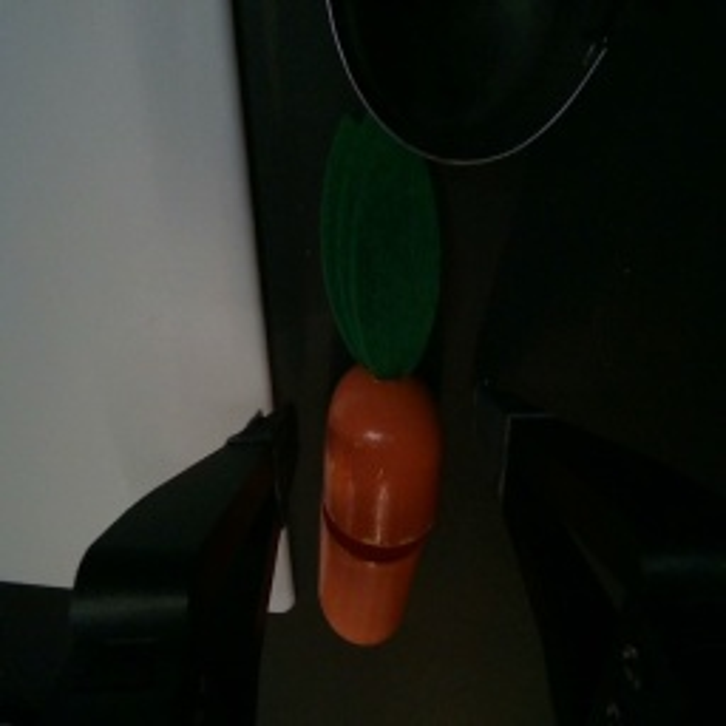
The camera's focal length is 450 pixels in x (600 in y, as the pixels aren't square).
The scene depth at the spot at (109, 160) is 11.1 cm.
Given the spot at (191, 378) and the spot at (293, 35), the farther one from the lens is the spot at (191, 378).
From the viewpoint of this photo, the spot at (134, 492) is 15.6 cm away.
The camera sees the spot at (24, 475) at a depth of 16.1 cm.
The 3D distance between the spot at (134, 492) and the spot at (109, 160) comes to 8.7 cm.
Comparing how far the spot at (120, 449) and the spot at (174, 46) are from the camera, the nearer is the spot at (174, 46).
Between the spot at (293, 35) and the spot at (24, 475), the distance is 15.2 cm.
